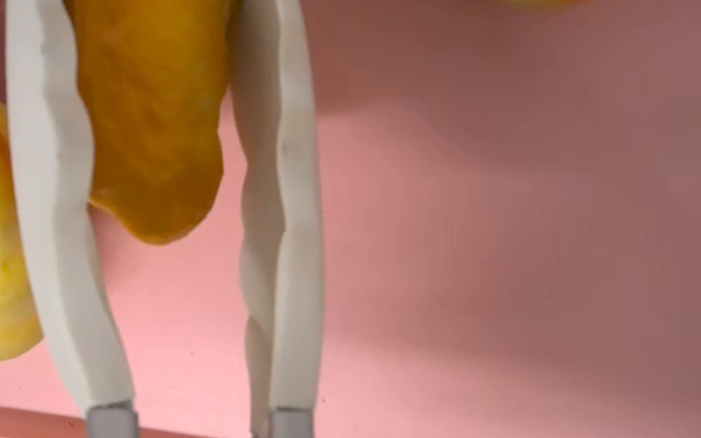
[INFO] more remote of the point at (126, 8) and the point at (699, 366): The point at (699, 366)
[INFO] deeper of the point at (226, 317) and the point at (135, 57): The point at (226, 317)
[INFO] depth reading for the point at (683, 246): 14.5 centimeters
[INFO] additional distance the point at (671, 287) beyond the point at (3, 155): 2.7 centimeters
